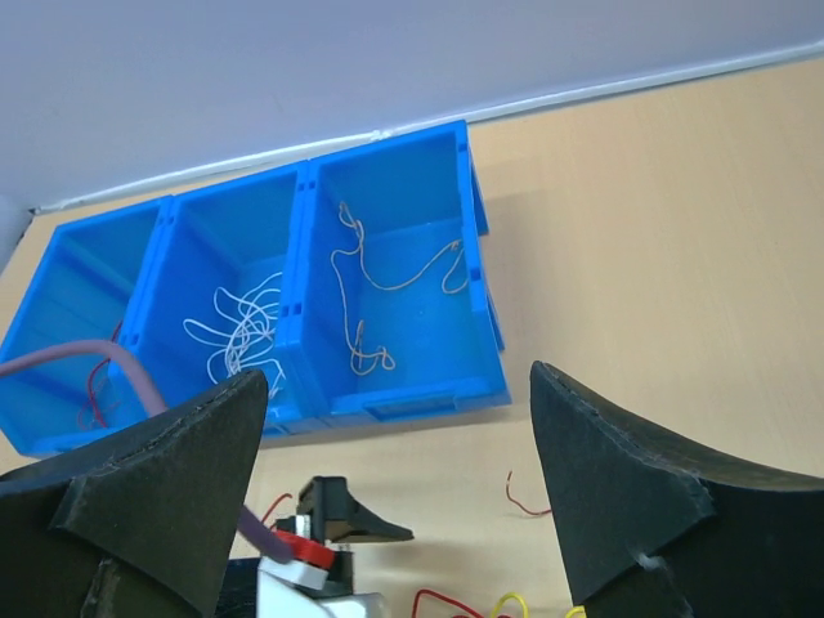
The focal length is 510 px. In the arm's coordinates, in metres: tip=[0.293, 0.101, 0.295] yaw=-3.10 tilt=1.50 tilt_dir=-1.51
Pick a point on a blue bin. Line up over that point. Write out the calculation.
Blue bin: at (407, 186)
Spot straight below the gripper: (522, 552)
Error right in the image ≈ -0.059 m
Error up in the image ≈ 0.320 m
Image right, in the arm's axes = (cos(yaw), sin(yaw)) = (cos(-3.10), sin(-3.10)) = (-0.999, -0.042)
Image up, in the arm's axes = (-sin(yaw), cos(yaw)) = (0.042, -0.999)
Move = error right × image right + error up × image up = -0.059 × (-0.999, -0.042) + 0.320 × (0.042, -0.999) = (0.072, -0.317) m
Goal = tip + move = (0.293, 0.101) + (0.072, -0.317) = (0.365, -0.216) m
Length of the move = √(0.072² + (-0.317)²) = 0.325 m
Lined up before moving (within 0.02 m)? 0.325 ≥ 0.02, so no
